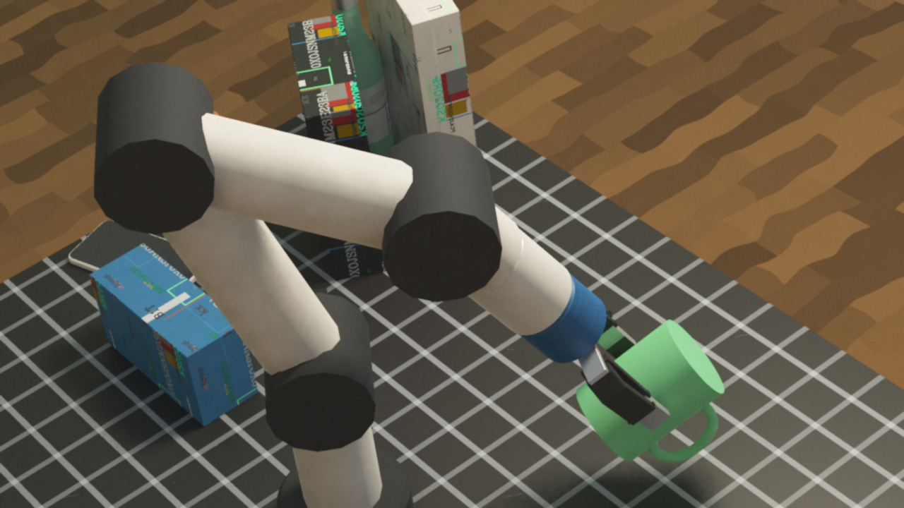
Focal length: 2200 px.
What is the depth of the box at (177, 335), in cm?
232.3
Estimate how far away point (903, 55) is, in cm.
390.8
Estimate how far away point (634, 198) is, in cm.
369.0
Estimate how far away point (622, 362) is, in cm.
203.1
